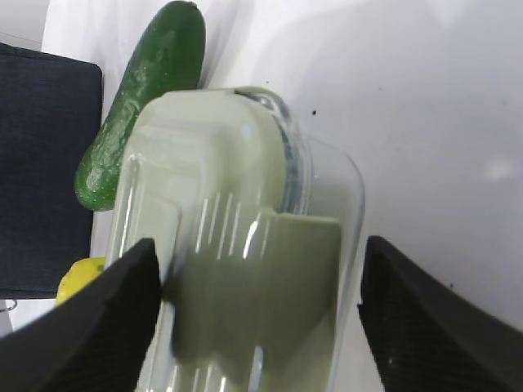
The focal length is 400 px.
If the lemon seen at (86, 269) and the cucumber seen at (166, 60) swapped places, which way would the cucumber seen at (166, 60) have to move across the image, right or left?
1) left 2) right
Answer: 1
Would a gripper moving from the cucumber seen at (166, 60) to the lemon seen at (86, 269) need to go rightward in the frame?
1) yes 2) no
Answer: 2
